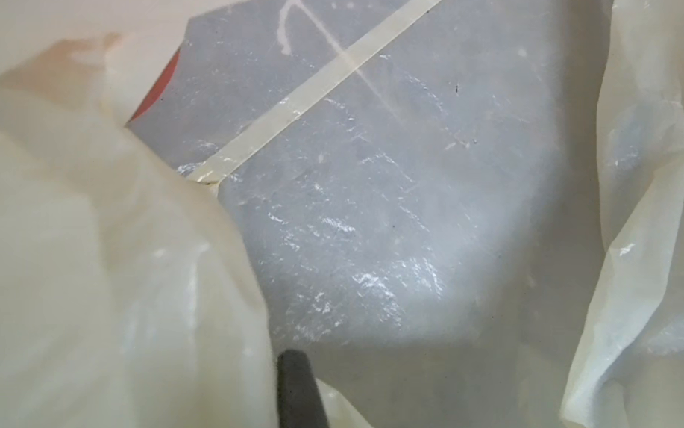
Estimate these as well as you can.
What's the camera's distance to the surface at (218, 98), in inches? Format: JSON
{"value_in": 6.6}

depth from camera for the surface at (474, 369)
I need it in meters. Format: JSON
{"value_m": 0.210}

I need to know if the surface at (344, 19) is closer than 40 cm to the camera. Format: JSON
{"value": true}

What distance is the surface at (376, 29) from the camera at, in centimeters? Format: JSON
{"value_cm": 19.9}

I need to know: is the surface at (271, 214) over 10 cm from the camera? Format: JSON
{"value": true}

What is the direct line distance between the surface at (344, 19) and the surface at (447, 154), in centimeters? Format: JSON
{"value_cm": 6.6}

